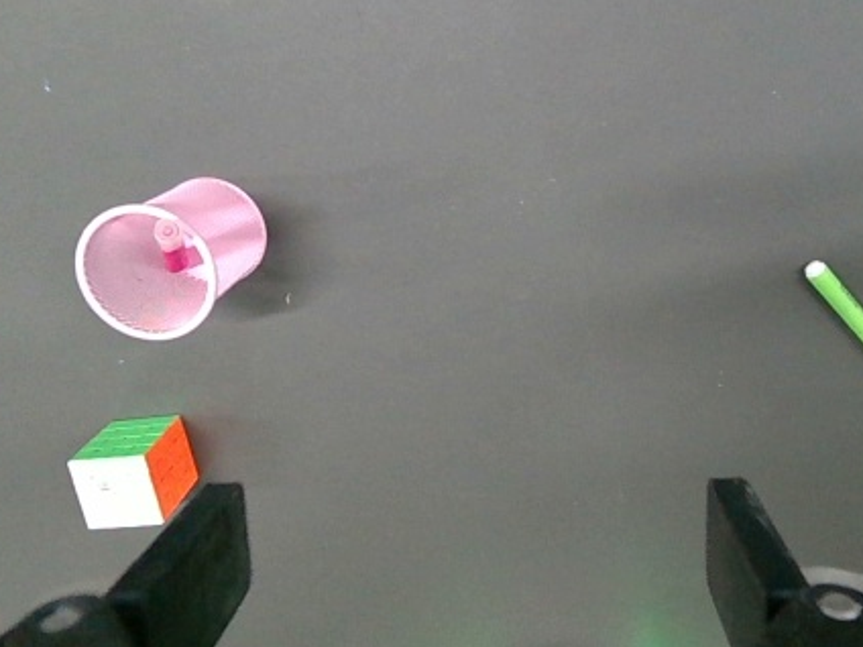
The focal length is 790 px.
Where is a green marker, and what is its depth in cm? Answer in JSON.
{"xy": [819, 273], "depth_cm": 55.4}
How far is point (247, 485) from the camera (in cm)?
64.2
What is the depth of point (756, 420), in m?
0.600
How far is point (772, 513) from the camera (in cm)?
62.2
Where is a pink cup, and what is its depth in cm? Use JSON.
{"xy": [149, 285], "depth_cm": 53.8}
